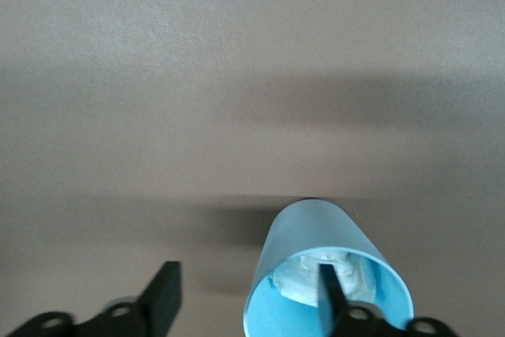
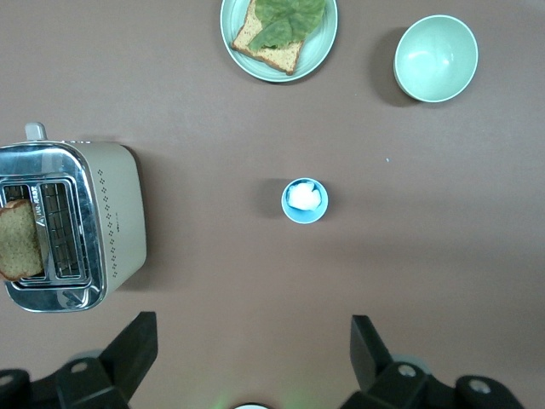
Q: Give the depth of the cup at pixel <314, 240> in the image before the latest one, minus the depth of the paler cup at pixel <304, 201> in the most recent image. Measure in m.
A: -0.424 m
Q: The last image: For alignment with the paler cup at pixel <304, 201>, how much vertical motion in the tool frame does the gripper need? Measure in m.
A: up 0.037 m
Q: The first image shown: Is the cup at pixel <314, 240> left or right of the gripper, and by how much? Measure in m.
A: right 0.031 m
